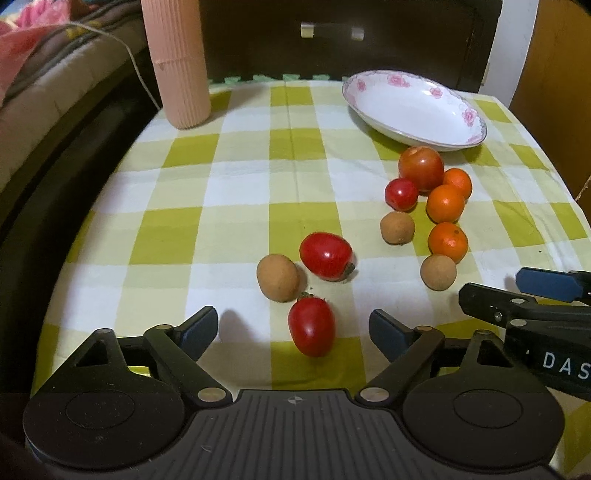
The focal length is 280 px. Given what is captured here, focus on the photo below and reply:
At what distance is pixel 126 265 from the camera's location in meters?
0.19

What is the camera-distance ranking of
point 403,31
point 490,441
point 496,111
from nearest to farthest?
1. point 490,441
2. point 403,31
3. point 496,111

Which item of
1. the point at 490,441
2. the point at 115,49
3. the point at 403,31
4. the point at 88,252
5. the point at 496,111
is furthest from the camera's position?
the point at 496,111

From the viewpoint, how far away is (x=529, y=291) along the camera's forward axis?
0.13 metres

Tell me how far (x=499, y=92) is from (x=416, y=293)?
39.72 inches

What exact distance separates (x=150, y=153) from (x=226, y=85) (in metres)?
0.18

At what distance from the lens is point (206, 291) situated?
18.2 centimetres

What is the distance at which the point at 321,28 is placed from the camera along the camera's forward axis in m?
0.30

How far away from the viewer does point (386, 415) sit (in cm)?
5.2

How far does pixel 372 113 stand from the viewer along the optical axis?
0.30 metres

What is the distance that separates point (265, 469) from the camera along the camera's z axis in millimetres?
38

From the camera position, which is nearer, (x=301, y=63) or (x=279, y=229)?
(x=279, y=229)

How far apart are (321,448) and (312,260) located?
0.14 meters

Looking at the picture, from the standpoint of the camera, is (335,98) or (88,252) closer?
(88,252)

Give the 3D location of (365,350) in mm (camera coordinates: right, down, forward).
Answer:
(44, 63, 161)

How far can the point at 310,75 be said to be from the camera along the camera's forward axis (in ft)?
1.24

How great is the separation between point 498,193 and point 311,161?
210 millimetres

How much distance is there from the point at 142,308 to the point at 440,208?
0.24 metres

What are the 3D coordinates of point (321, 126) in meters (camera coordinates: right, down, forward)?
(0.030, -0.142, 0.294)

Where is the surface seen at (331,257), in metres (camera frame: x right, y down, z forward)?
(0.023, 0.004, 0.172)

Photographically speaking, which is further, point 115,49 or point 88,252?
point 115,49

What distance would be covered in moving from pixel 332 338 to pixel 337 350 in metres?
0.02

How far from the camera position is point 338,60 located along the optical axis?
0.35 meters
